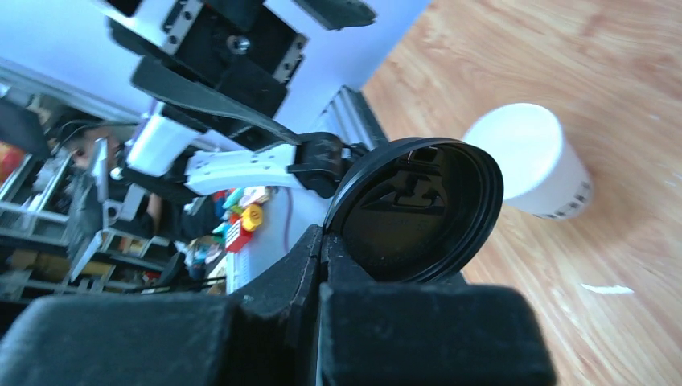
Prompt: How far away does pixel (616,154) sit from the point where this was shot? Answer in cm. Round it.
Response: 32 cm.

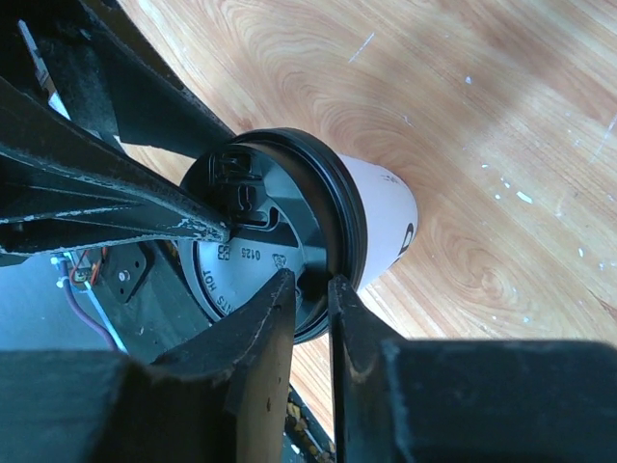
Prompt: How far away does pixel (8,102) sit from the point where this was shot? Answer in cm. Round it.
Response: 11 cm.

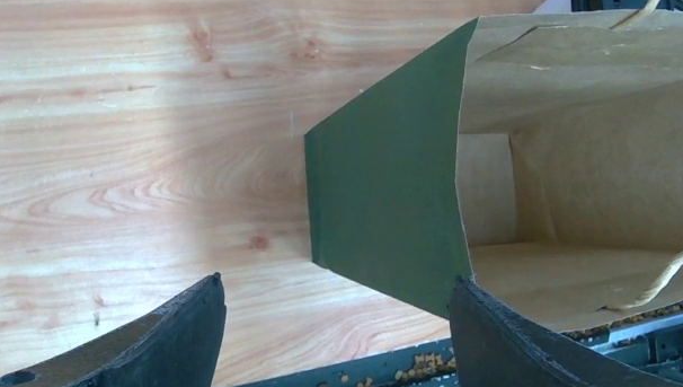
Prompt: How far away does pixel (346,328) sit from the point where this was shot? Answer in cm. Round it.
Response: 43 cm.

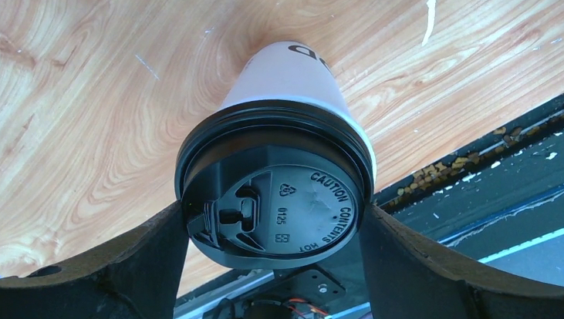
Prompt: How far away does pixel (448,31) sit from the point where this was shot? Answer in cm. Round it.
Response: 22 cm.

